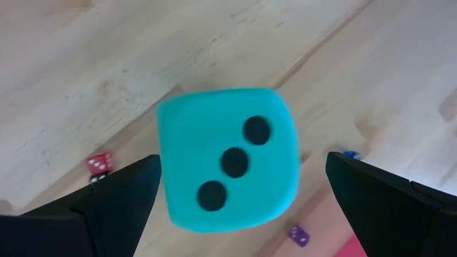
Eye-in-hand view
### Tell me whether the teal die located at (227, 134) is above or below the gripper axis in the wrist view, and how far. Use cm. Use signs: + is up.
0.8

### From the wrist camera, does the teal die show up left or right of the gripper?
left

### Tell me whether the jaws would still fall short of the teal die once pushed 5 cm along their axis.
no

